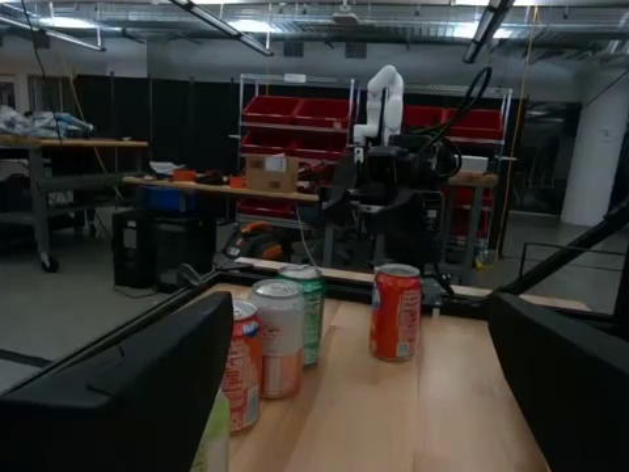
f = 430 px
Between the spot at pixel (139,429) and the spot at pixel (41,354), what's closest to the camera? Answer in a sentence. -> It's the spot at pixel (139,429).
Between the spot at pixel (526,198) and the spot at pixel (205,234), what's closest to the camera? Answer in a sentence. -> It's the spot at pixel (205,234).
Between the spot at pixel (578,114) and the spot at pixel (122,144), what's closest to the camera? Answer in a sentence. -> It's the spot at pixel (122,144).
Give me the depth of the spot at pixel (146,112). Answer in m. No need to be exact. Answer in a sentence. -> That's 4.3 meters.
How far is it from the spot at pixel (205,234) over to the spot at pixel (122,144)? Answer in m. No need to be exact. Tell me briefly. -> approx 1.4 meters
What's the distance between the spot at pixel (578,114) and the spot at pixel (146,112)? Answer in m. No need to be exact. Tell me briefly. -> 4.8 meters
